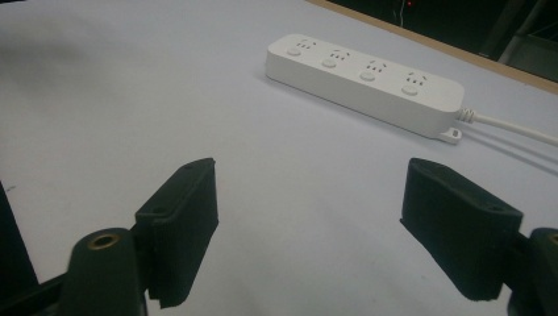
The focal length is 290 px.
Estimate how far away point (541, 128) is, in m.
0.295
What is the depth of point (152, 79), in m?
0.305
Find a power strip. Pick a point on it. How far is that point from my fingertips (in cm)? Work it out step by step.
Where the fingertips would meet: at (301, 174), depth ≈ 11.2 cm
Power strip: at (390, 91), depth ≈ 26.3 cm
Forward = object depth - fingertip depth = 26.3 - 11.2 = 15.1 cm
Right of the fingertips ≈ 9.4 cm
Down from the fingertips ≈ -6.8 cm
Total distance = √(forward² + right² + down²) = √(15.1² + 9.4² + (-6.8)²) = 19.0 cm
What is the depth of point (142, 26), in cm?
40.3
